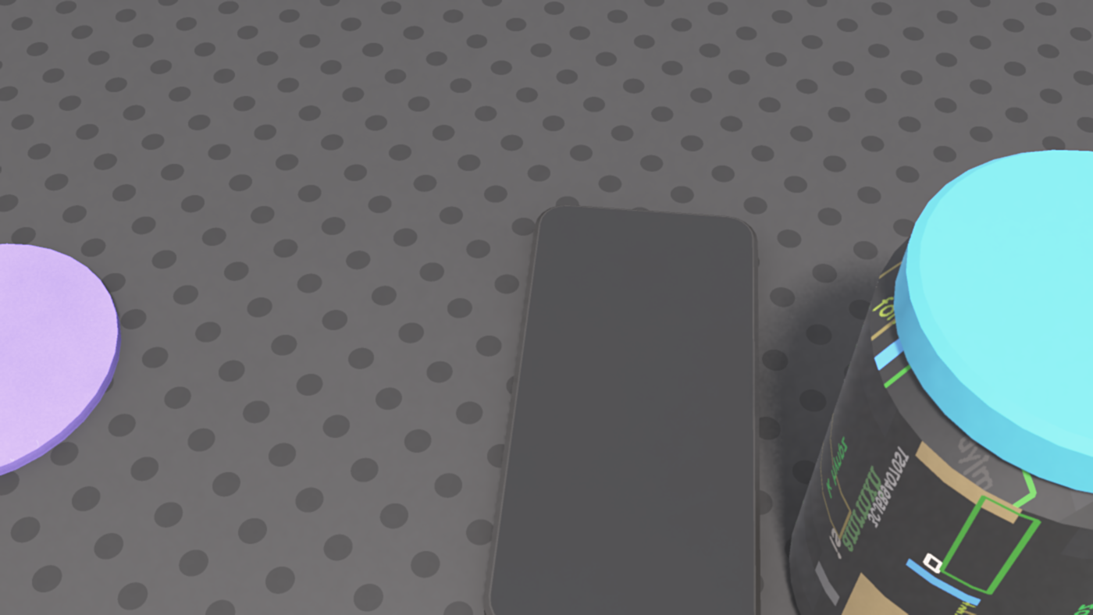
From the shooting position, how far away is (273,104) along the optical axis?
0.45 meters

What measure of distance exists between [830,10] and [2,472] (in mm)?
341

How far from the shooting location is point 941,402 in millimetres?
228

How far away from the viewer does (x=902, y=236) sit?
412 millimetres

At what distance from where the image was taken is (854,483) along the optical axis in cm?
26.7

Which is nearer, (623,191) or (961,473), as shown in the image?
(961,473)

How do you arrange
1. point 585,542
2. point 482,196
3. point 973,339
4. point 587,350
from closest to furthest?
point 973,339 → point 585,542 → point 587,350 → point 482,196

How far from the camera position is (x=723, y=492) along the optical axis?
0.34 metres

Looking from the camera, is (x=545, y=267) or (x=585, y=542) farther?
(x=545, y=267)

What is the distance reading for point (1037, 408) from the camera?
213 millimetres

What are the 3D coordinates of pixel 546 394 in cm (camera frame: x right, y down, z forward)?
(0.0, 2.6, 36.4)

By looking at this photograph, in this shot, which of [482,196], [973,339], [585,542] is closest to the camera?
[973,339]

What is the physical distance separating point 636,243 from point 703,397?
0.204 feet

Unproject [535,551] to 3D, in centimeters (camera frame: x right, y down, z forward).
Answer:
(-0.3, 6.7, 33.4)

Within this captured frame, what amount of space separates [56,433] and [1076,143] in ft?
1.17

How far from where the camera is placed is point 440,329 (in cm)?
38.9

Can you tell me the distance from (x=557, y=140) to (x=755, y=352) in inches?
4.56

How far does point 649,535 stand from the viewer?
33.6cm

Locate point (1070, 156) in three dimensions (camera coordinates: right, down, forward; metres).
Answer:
(0.107, -0.031, 0.250)

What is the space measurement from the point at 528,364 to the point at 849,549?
124 mm

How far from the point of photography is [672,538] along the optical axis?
33.6 cm

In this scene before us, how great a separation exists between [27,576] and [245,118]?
183mm

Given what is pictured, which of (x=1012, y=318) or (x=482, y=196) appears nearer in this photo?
(x=1012, y=318)
